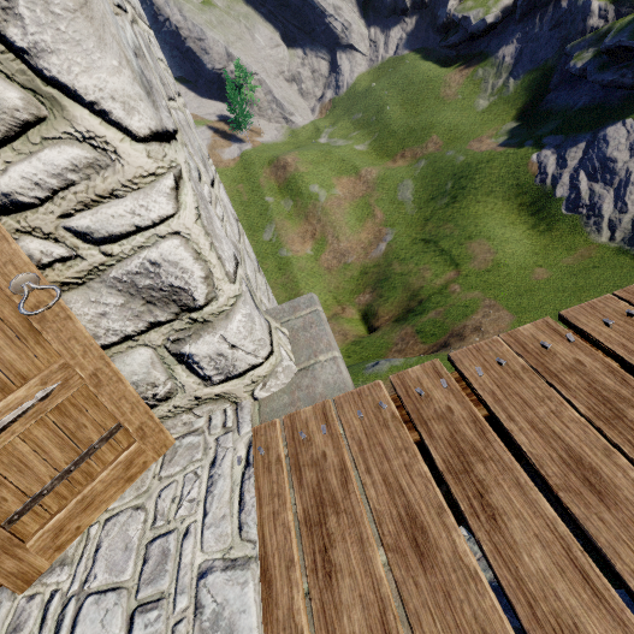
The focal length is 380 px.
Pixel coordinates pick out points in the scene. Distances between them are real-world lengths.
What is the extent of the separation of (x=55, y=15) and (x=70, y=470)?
1.72 metres

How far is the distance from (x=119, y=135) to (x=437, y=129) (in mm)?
61832

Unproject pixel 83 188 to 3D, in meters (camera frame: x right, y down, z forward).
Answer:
(-0.88, -0.48, 1.38)

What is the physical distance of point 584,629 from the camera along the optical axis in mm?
1030

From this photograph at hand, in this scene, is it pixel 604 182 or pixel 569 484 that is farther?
pixel 604 182

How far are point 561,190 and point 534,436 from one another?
46463 millimetres

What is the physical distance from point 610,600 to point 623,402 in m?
0.68

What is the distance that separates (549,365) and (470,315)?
34.0 meters

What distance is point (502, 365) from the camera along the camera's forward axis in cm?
175

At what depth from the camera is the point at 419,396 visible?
176cm

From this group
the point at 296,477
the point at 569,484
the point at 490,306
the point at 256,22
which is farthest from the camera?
the point at 256,22

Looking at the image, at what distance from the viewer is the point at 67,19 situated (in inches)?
45.3

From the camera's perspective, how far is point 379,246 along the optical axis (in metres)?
47.7

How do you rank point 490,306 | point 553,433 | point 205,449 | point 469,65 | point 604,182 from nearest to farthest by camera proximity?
1. point 553,433
2. point 205,449
3. point 490,306
4. point 604,182
5. point 469,65

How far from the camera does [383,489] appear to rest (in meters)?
1.47

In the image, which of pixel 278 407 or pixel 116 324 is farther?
pixel 278 407

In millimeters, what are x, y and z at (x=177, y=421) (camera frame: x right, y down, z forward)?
(-762, 566, 2066)

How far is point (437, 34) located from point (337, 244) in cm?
4576

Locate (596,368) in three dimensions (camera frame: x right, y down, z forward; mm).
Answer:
(1101, 202, 1602)

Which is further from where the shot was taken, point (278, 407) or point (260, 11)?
point (260, 11)

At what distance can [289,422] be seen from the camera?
1870 millimetres

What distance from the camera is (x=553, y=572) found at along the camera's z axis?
114 cm

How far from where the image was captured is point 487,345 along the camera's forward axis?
1.87m
